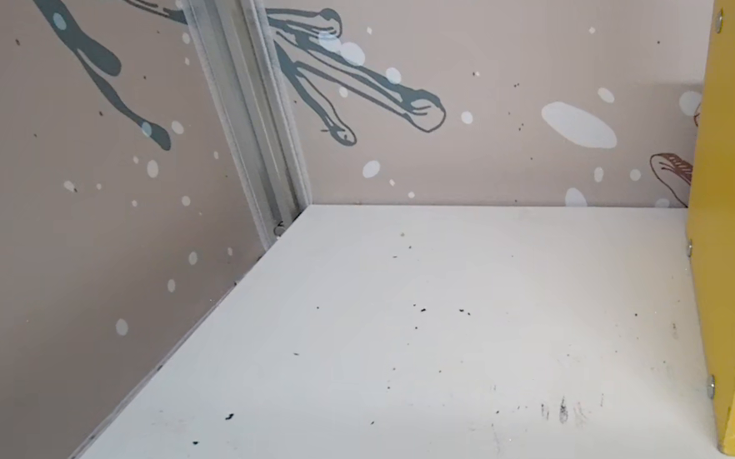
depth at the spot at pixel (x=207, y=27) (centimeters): 50.0
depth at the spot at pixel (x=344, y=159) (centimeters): 54.8
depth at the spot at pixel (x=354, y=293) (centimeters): 39.0
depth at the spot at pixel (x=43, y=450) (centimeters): 37.4
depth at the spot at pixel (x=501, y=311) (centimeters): 33.8
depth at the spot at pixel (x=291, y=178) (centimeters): 55.7
